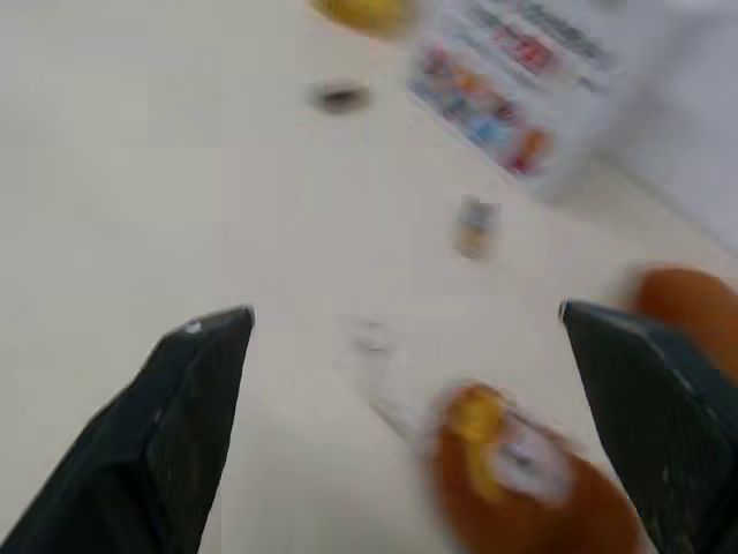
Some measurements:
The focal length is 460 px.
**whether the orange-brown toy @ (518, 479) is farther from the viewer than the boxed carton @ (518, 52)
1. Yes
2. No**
2

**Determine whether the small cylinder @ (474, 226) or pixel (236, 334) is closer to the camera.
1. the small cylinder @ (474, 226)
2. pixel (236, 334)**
2

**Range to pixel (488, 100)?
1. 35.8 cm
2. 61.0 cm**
1

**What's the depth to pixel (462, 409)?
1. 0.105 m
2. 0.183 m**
2

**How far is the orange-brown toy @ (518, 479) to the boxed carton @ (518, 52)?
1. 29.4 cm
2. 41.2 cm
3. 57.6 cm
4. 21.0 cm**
1

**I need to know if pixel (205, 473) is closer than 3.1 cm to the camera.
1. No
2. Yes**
1

